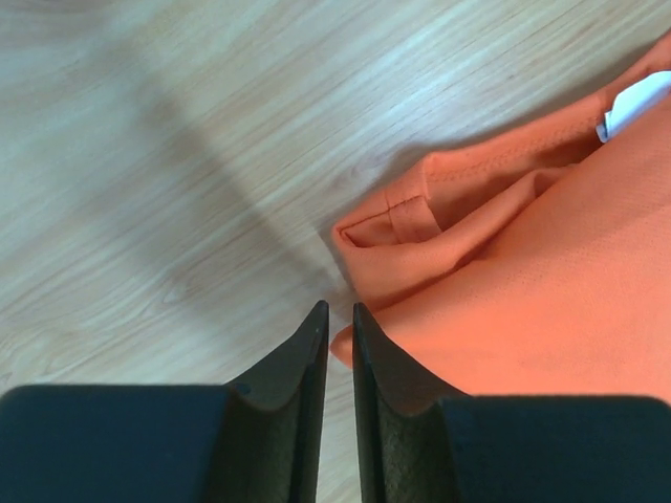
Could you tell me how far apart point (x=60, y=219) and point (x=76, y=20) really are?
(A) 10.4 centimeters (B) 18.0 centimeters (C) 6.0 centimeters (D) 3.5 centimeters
C
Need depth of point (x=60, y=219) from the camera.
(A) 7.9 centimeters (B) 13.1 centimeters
B
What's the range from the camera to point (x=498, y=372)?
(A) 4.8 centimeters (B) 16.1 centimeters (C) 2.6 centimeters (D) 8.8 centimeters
B
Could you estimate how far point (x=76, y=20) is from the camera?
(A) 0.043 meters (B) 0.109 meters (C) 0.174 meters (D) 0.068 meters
B
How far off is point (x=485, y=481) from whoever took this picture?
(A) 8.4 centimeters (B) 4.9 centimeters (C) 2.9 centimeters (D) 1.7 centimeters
C
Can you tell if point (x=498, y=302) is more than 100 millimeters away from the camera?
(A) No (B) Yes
B
